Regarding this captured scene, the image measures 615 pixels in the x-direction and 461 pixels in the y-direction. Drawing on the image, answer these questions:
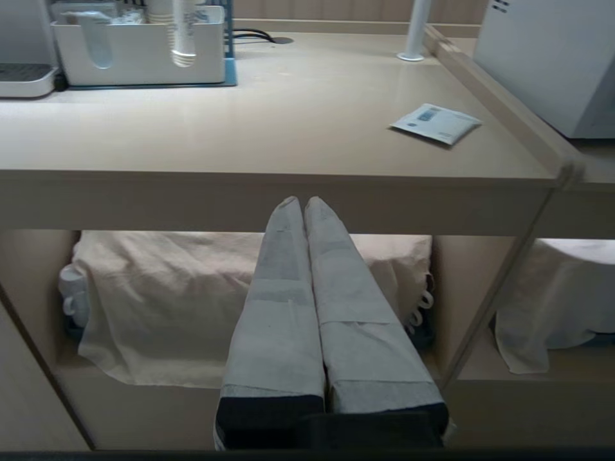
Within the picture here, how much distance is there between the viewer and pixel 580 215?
0.62 meters

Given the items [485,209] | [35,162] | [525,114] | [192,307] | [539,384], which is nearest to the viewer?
[35,162]

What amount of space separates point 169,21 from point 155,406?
31.20 inches

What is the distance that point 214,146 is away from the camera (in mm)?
580

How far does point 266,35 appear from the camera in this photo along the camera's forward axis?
1.02 meters

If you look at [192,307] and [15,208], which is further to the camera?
[192,307]

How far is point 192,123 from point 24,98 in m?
0.31

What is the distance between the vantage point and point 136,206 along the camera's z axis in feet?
1.81

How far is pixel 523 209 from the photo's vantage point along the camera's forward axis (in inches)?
24.15

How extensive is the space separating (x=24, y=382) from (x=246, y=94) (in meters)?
0.74

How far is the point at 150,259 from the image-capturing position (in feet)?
2.75

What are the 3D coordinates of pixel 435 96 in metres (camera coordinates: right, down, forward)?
(0.227, -0.240, 0.777)

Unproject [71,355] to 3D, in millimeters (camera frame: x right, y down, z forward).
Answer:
(-509, 269, 847)

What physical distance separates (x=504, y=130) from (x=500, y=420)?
2.426ft

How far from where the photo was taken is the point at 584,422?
106.5cm

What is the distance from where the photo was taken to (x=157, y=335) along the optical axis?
34.02 inches

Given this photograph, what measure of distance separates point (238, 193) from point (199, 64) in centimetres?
32.4

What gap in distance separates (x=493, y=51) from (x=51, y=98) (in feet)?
2.65

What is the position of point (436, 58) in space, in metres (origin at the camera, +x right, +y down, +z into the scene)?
(0.283, -0.382, 0.964)

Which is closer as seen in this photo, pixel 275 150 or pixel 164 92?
pixel 275 150

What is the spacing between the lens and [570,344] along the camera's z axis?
0.97m

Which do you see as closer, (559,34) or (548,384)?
(559,34)

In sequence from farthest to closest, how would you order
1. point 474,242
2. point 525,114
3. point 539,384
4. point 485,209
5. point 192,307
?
point 539,384 > point 192,307 > point 474,242 > point 525,114 > point 485,209
